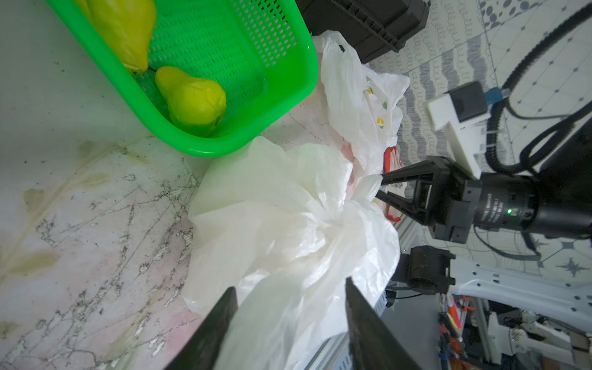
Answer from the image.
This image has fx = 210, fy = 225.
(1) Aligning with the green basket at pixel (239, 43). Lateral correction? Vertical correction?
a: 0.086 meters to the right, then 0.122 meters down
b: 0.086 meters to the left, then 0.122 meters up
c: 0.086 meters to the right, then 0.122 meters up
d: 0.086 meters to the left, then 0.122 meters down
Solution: b
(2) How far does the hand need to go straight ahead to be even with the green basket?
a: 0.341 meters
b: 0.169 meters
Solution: a
